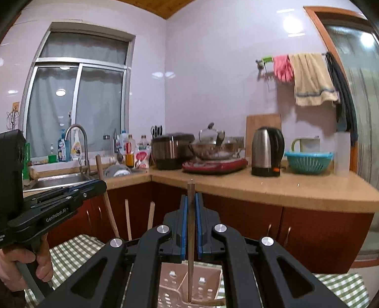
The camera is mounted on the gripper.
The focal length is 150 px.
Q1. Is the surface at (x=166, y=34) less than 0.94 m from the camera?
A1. Nope

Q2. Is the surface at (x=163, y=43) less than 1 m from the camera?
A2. Nope

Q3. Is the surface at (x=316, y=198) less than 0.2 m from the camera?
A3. Nope

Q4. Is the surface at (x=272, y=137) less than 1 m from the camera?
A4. Yep

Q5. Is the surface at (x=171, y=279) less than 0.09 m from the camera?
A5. Nope

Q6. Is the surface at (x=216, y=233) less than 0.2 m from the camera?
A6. Yep

